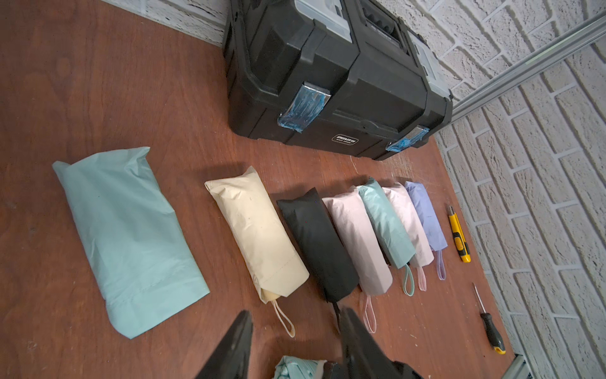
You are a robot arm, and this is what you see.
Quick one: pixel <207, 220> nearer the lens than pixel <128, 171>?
No.

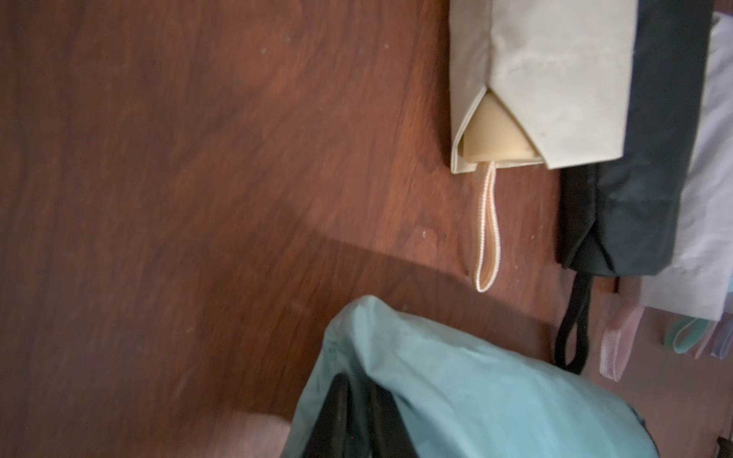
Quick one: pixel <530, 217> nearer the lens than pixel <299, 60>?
No.

